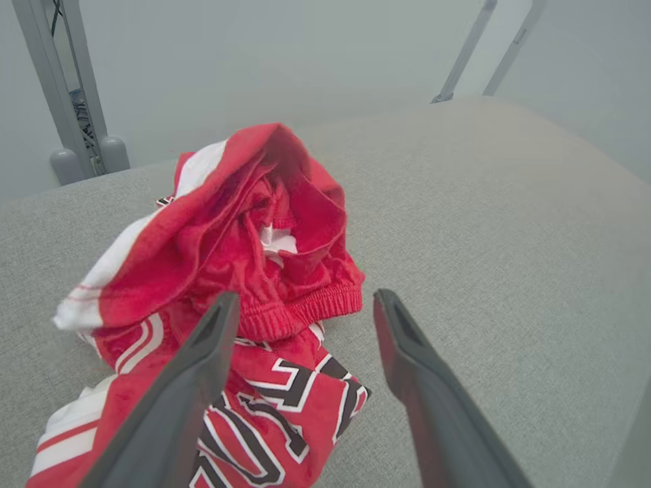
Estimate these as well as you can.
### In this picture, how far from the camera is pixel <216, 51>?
503 millimetres.

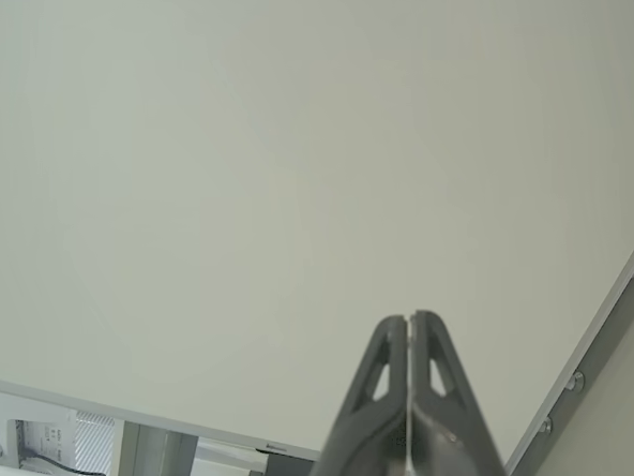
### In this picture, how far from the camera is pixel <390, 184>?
654 millimetres.

